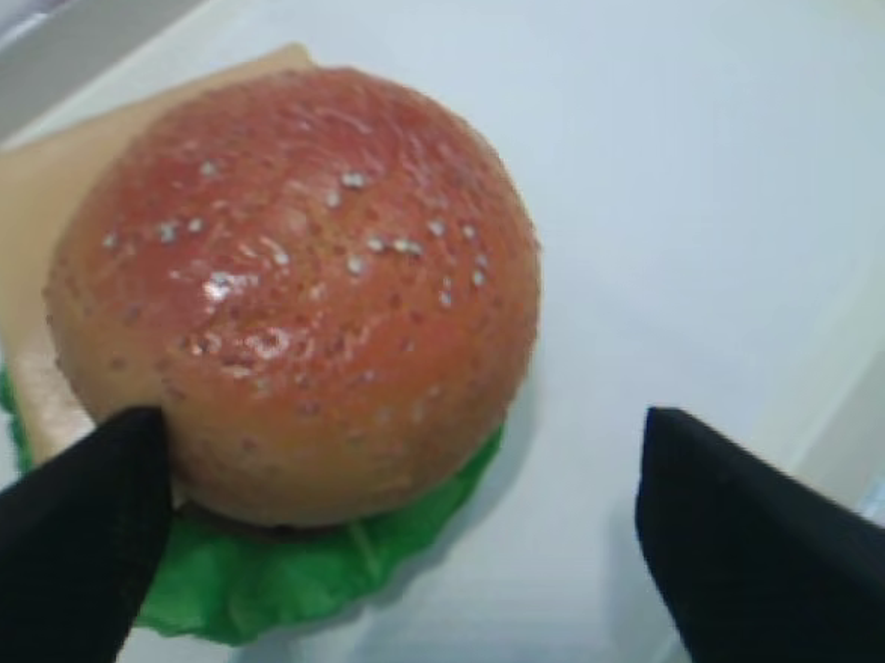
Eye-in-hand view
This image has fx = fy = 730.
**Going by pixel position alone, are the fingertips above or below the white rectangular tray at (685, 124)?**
Below

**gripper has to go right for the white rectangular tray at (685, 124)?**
Yep

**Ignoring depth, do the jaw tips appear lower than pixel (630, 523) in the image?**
Nope

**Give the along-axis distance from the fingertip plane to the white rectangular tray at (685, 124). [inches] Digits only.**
5.3

